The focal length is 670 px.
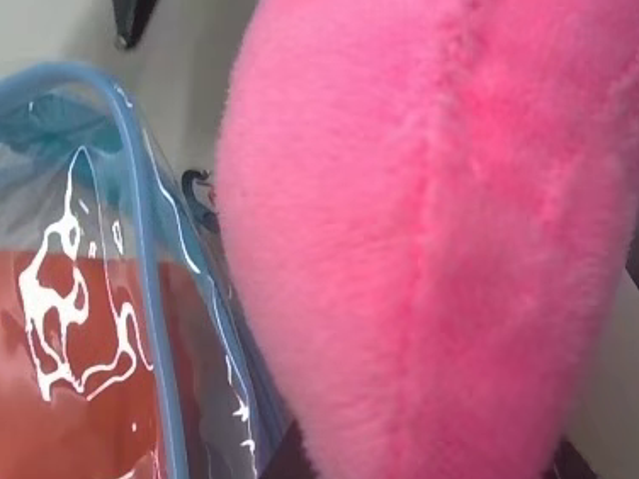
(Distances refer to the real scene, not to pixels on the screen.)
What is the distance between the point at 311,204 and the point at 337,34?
0.018 m

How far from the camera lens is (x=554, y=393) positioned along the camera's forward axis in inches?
2.28

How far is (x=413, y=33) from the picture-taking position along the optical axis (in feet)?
0.207

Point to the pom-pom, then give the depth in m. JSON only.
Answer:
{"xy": [451, 240], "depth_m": 0.056}

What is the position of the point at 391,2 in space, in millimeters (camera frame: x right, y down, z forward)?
(7, -23, 67)

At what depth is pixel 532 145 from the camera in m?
0.060

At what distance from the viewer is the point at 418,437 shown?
0.054 metres

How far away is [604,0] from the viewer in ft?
0.214

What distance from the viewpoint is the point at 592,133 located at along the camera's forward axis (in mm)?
63

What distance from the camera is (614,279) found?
6.2cm

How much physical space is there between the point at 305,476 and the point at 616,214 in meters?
0.038

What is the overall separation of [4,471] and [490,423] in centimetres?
10.3

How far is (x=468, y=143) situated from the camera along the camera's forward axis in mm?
59

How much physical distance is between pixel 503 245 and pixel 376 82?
0.062 feet

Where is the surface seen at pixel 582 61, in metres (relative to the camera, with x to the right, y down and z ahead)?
(0.025, -0.017, 0.063)
